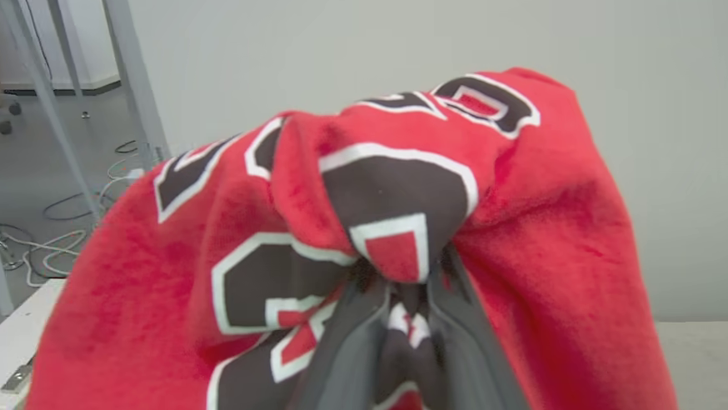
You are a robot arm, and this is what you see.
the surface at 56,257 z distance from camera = 45.2 inches.
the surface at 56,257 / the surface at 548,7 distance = 52.0 inches.
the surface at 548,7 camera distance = 16.8 inches.
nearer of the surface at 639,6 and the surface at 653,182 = The surface at 639,6.
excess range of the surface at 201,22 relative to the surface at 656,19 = 2.8 inches.
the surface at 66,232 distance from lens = 50.0 inches.
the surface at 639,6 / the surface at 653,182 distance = 8.7 inches.
